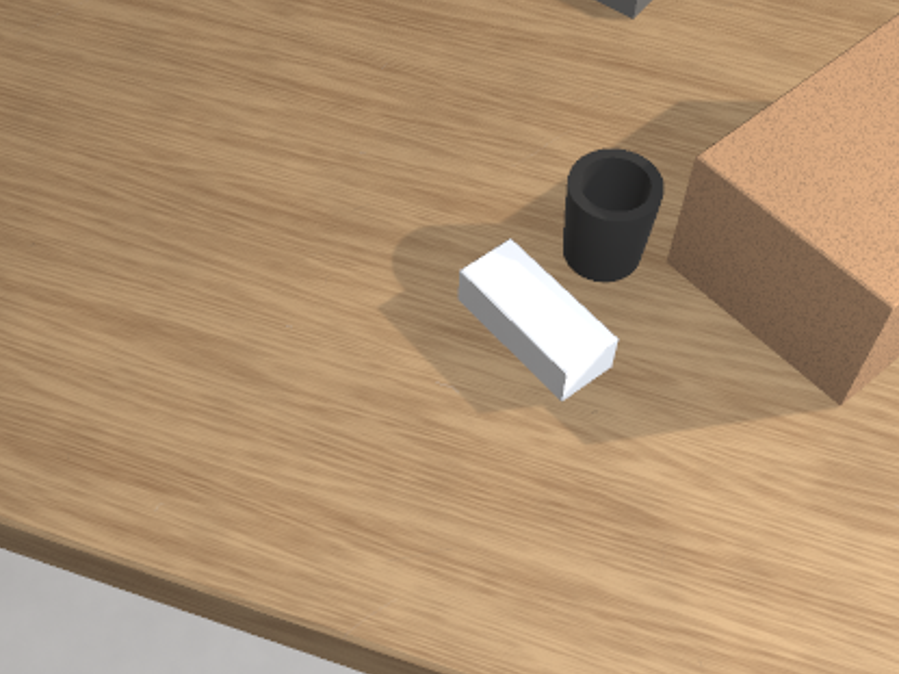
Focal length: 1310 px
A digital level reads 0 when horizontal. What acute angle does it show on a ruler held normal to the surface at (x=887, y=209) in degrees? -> Around 90 deg.
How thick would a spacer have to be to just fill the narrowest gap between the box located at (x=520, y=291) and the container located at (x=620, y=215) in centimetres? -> Around 1.9 centimeters.
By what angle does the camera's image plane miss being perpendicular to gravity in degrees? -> Around 35 deg.
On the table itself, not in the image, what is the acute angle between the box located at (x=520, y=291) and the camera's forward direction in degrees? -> Around 42 deg.
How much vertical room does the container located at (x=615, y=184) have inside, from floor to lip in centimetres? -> Around 3.5 centimeters.
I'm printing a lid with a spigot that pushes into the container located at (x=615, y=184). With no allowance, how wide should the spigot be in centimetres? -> Around 2.8 centimeters.
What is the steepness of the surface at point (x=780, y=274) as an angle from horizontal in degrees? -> Around 90 deg.
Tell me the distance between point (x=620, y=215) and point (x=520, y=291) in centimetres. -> Around 4.8 centimeters.
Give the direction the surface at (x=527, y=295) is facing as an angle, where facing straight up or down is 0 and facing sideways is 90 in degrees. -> Around 0 deg.
